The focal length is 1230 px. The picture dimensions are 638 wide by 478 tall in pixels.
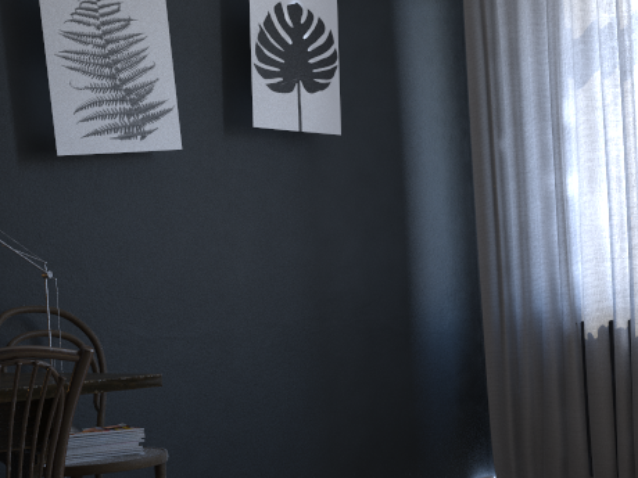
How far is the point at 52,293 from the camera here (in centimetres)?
412

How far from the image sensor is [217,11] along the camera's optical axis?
4.60 m

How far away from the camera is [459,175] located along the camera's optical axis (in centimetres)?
527

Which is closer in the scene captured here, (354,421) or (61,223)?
(61,223)

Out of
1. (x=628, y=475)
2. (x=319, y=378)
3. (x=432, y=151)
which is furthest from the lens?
(x=432, y=151)

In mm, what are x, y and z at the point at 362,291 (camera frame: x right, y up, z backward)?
(175, -211, -4906)

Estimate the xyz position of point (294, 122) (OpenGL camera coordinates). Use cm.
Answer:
(-9, 43, -464)

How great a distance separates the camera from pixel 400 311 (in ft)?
16.5

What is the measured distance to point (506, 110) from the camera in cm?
490

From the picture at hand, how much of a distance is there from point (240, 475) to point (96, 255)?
3.18 feet

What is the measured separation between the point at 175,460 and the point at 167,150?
3.60ft

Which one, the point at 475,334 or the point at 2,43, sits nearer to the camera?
the point at 2,43

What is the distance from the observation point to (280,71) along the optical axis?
15.1 feet

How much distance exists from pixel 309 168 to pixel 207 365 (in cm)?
89

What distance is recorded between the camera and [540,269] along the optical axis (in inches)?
190

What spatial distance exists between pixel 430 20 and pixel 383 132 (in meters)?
0.57

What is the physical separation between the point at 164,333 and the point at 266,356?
443mm

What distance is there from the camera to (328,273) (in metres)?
4.81

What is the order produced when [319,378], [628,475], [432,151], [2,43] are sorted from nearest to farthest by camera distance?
1. [2,43]
2. [628,475]
3. [319,378]
4. [432,151]

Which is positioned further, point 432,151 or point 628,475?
point 432,151

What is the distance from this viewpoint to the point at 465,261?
5.25 metres

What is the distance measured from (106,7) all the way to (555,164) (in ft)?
5.73

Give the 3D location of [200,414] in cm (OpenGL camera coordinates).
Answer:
(-42, -63, -441)
